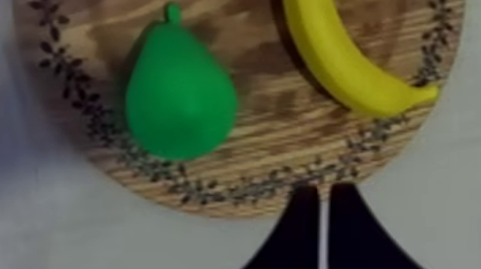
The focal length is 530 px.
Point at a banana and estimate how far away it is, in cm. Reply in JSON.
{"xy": [359, 84], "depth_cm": 37.4}
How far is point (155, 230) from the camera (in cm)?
36.6
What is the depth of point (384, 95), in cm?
38.4
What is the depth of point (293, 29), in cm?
36.4
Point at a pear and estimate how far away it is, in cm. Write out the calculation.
Position in the image: (182, 96)
Endpoints: (140, 51), (213, 148)
Size in the image = √((213 - 140)² + (148 - 51)²) = 121 px
Physical size ≈ 7.8 cm
Depth = focal length × physical size / size in the image = 530 × 7.8 / 121 = 34.2 cm
